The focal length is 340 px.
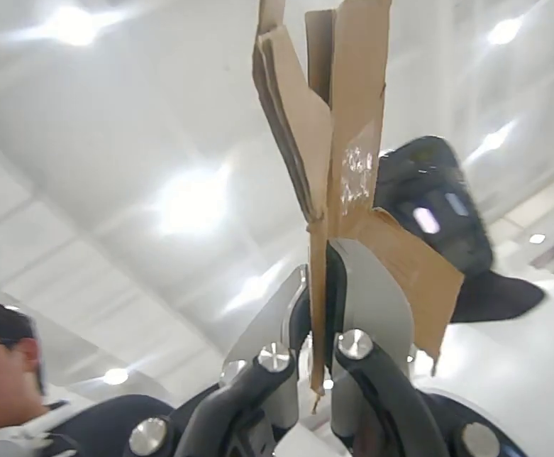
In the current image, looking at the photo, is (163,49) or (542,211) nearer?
(163,49)

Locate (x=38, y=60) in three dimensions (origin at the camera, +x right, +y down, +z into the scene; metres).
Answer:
(-2.673, -1.890, 4.072)

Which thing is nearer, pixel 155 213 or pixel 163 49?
pixel 163 49

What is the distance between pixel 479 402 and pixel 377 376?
0.354 m

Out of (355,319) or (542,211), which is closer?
(355,319)

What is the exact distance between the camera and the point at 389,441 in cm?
6.3

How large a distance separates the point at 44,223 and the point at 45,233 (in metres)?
0.154

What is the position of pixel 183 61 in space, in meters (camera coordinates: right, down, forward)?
(-1.111, -2.036, 4.426)

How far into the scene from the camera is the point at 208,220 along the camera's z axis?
5547 millimetres

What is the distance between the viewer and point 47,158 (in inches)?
181.54

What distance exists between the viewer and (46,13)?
3.866 meters

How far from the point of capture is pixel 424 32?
4313 millimetres

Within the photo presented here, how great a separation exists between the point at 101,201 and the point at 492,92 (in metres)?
5.786

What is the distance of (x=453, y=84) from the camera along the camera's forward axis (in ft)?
15.336

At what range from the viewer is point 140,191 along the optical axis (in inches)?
201.00

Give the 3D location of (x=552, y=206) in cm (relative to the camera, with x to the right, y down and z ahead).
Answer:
(454.7, -38.9, 524.5)

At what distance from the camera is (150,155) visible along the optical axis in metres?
4.902

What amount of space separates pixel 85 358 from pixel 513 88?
25.274ft

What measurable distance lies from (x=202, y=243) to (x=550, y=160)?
5942 mm

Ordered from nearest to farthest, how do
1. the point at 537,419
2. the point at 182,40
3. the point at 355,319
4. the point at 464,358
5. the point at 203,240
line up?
the point at 355,319
the point at 537,419
the point at 464,358
the point at 182,40
the point at 203,240

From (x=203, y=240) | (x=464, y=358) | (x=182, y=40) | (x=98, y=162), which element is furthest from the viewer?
(x=203, y=240)

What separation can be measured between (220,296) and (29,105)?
3.898 metres

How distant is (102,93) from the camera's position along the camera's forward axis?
4.409m
